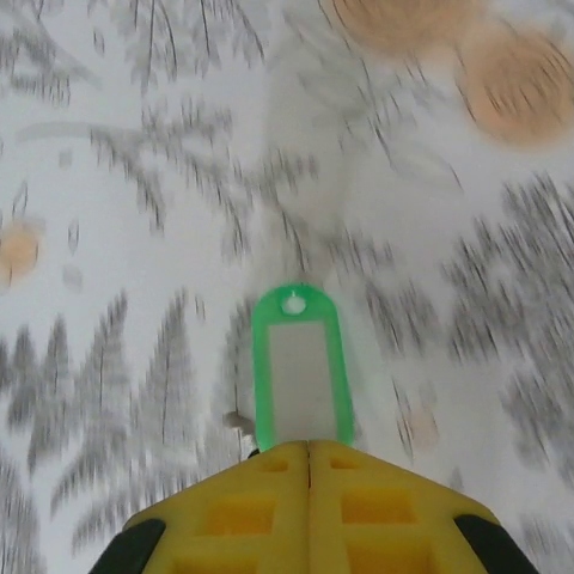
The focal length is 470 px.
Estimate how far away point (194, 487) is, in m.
0.07
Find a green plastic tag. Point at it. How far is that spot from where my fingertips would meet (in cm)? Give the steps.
Where the fingertips would meet: pixel (308, 464), depth ~ 9.3 cm
Green plastic tag: pixel (300, 373), depth ~ 10.9 cm
Forward = object depth - fingertip depth = 10.9 - 9.3 = 1.6 cm
Right of the fingertips ~ -0.2 cm
Down from the fingertips ~ -1.5 cm
Distance = sqrt(forward**2 + right**2 + down**2) = sqrt(1.6**2 + (-0.2)**2 + (-1.5)**2) = 2.2 cm
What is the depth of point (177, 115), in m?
0.13
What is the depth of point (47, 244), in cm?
13.5
